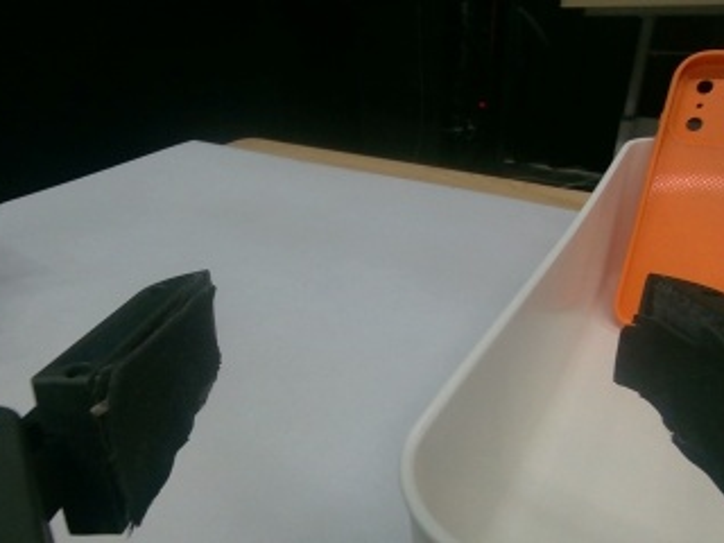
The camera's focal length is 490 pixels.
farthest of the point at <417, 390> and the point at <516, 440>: the point at <417, 390>
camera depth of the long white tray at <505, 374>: 15.6 centimetres
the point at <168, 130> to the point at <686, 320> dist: 147.1 centimetres
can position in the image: can not visible
